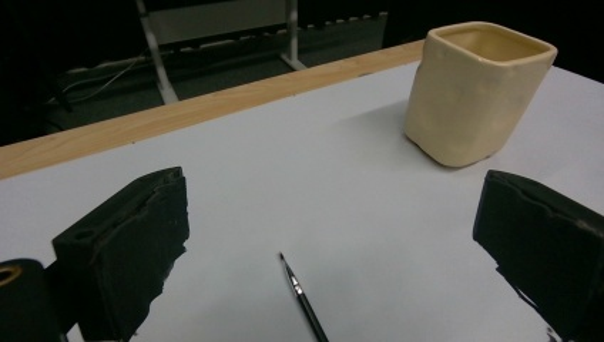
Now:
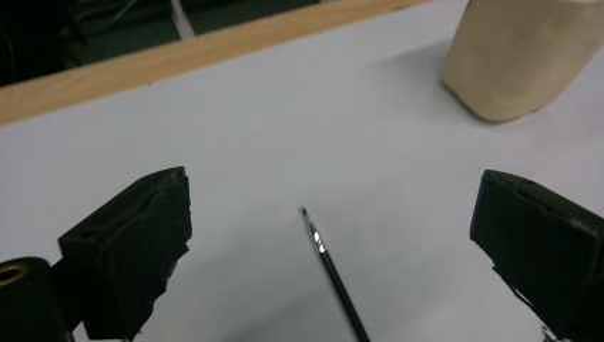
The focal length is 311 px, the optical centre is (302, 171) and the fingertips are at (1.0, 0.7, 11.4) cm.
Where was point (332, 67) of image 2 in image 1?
[305, 125]
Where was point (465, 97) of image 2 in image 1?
[425, 147]
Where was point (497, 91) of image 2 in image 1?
[452, 141]
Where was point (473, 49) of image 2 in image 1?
[426, 106]
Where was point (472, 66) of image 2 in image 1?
[427, 120]
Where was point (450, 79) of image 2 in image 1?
[411, 132]
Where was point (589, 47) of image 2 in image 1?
[519, 101]
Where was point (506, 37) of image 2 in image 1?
[451, 95]
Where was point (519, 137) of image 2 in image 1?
[477, 180]
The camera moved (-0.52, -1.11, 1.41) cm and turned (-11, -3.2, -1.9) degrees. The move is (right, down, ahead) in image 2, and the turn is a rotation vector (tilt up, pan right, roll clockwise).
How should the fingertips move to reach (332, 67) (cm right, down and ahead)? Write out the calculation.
Same point in image 1: (305, 125)
Lens distortion: small
Without the rotation = (305, 125) rotated by (11, 3.2, 1.9) degrees = (326, 62)
Parallax in x = 326 - 332 = -6 px, too small to triangulate
Estimated depth ≈ 32.4 cm
Right of the camera = (x - centre x) × depth / focal length = (332 - 302) × 32.4 / 311 = 3.1 cm
Down from the camera = (y - centre y) × depth / focal length = (67 - 171) × 32.4 / 311 = -10.8 cm
From the fingertips = (right, down, depth) - fingertips = (3.1, -10.8, 32.4) - (1.0, 0.7, 11.4) = (2.1, -11.5, 21.0) cm
Between the fingers? no
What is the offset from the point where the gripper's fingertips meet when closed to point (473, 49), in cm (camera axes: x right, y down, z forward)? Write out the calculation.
Same point in image 1: (426, 106)
Lens distortion: small, but the parallax is too slight for a reliable depth
Estimated depth ≈ 25.2 cm
Right of the camera ≈ 14.1 cm
Down from the camera ≈ -10.0 cm
From the fingertips = (right, down, depth) - fingertips = (14.1, -10.0, 25.2) - (1.0, 0.7, 11.4) = (13.1, -10.7, 13.8) cm
Between the fingers? no
